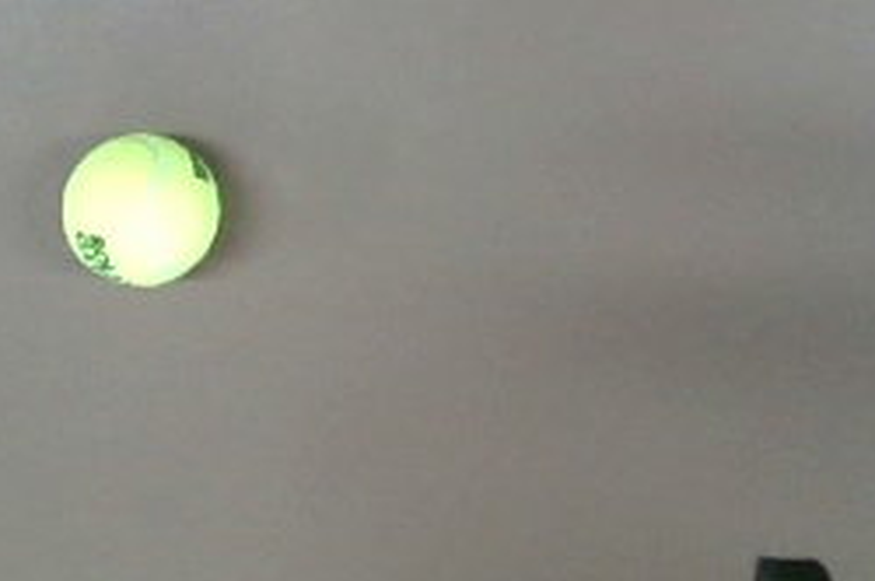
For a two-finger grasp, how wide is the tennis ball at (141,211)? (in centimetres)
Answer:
Somewhere near 6.6 centimetres.
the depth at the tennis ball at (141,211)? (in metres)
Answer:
Roughly 0.587 metres.
